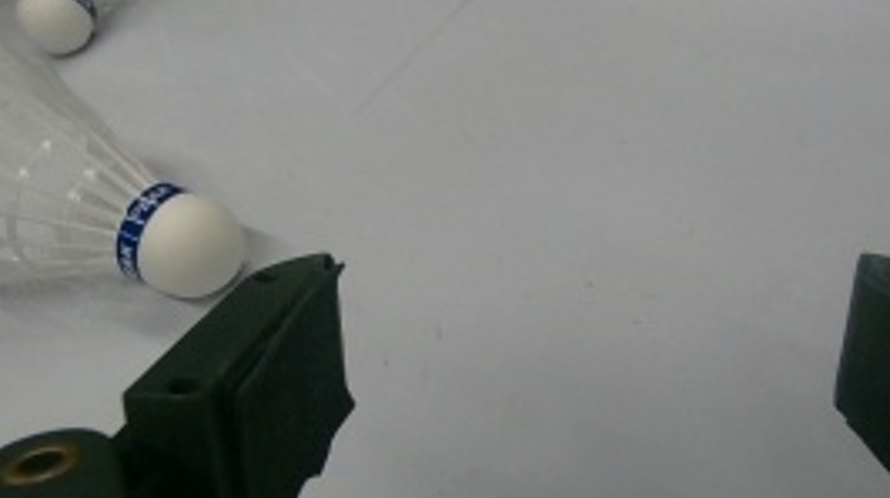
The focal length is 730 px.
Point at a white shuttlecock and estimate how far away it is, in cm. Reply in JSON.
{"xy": [15, 202], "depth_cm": 16.7}
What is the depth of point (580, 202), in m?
0.179
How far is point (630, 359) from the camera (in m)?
0.147
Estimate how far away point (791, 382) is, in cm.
13.7
